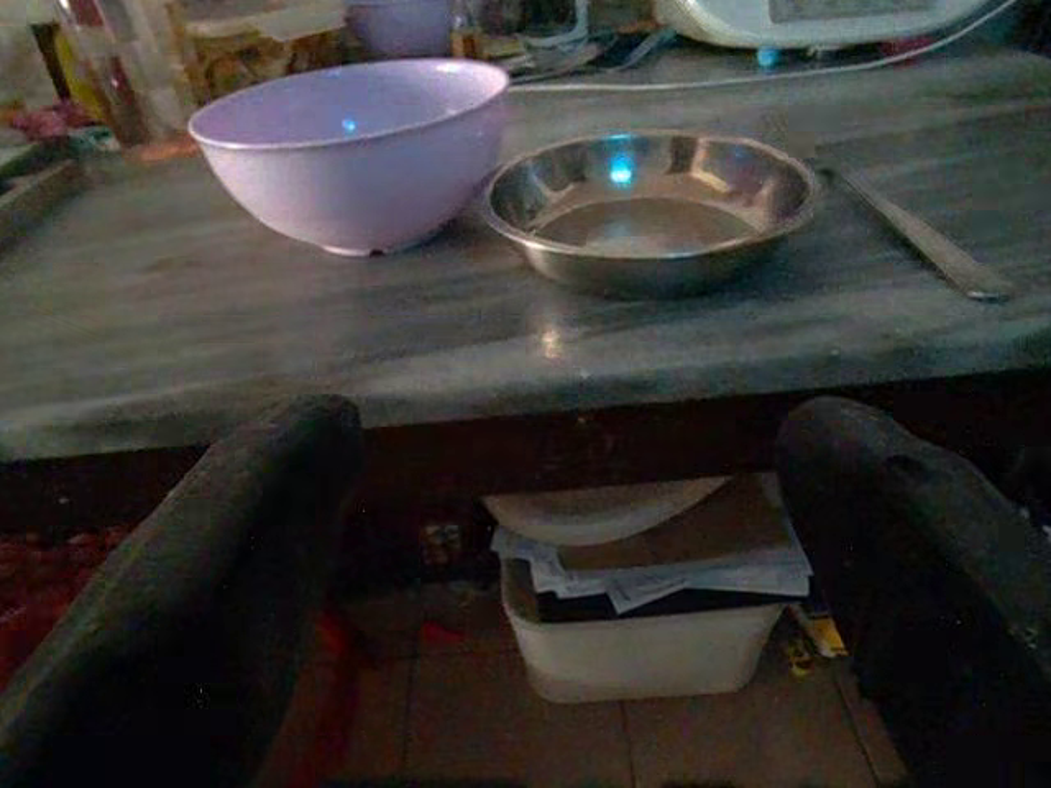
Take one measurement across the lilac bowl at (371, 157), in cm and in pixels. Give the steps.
Real size ≈ 12.3 cm
Edge pixels: (222, 181), (500, 137)
Apparent size = sqrt((500 - 222)^2 + (181 - 137)^2) = 281 px
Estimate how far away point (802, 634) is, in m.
0.851
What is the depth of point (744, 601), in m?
0.678
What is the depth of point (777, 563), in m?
0.656
